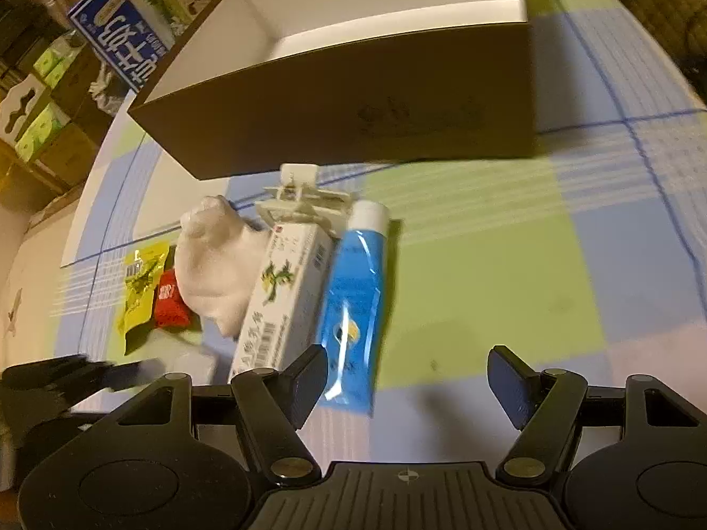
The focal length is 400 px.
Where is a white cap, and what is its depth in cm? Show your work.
Location: (371, 215)
Edges: (350, 214), (389, 219)
Span in pixels = √((389 − 350)² + (219 − 214)²) = 39 px
Actual span ≈ 2.7 cm
Distance from the camera = focal length × actual span ÷ span in pixels = 400 × 2.7 ÷ 39 = 27.7 cm
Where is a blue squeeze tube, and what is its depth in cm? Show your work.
Location: (351, 314)
Edges: (340, 407), (364, 200)
Span in pixels = √((364 − 340)² + (407 − 200)²) = 208 px
Actual span ≈ 14.0 cm
Distance from the camera = focal length × actual span ÷ span in pixels = 400 × 14.0 ÷ 208 = 26.9 cm
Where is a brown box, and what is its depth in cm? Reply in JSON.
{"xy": [386, 43], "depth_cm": 20.5}
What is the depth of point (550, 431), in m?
0.068
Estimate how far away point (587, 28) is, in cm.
33.2
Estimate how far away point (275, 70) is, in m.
0.231
